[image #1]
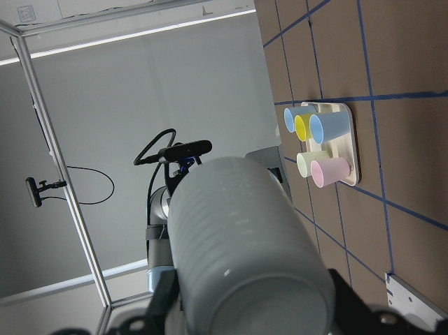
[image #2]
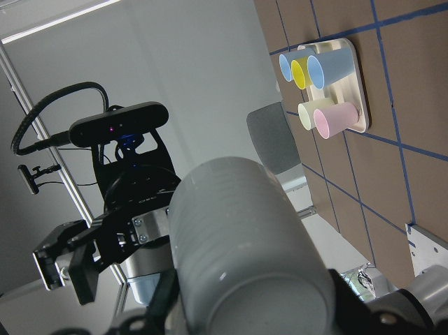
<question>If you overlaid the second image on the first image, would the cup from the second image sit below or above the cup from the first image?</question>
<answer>above</answer>
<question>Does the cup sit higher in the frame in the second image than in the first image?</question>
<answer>yes</answer>
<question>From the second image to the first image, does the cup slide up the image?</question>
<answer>no</answer>
